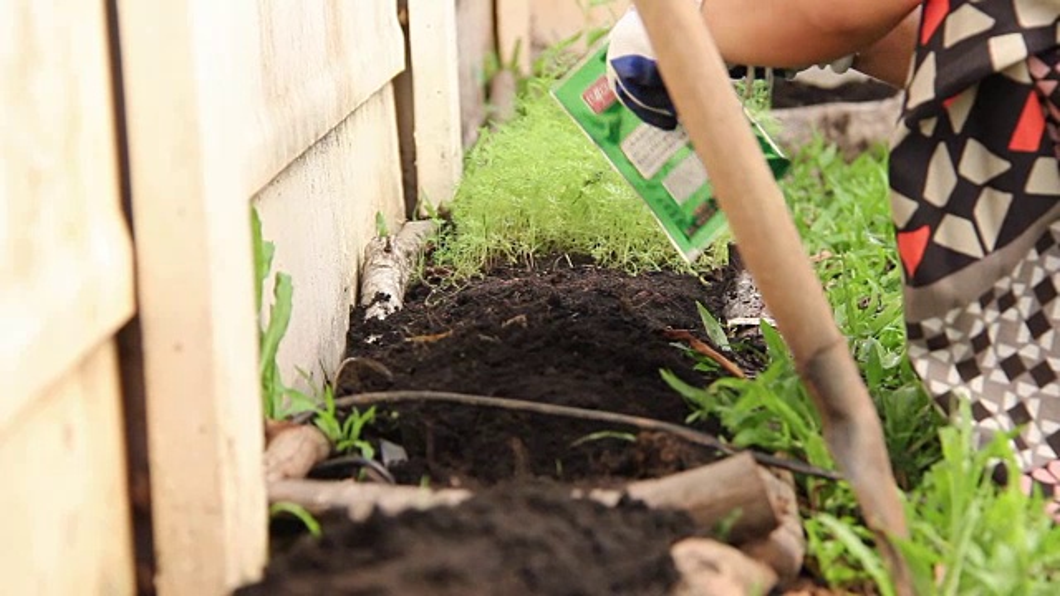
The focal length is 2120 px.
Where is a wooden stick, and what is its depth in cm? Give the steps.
Location: (686, 494)
Endpoints: (269, 494), (780, 499)
Size in pixels = sqrt((780 - 269)^2 + (499 - 494)^2) = 511 px
True size: about 40.4 cm
Depth = focal length * true size / size in pixels = 2120 * 40.4 / 511 = 167.6 cm
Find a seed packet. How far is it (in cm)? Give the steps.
Location: (653, 156)
Endpoints: (565, 76), (726, 224)
Size in pixels = sqrt((726 - 565)^2 + (224 - 76)^2) = 219 px
True size: about 22.8 cm
Depth = focal length * true size / size in pixels = 2120 * 22.8 / 219 = 220.7 cm
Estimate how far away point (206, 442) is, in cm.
155.6
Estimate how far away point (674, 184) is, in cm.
222.0
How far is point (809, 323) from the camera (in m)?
1.722
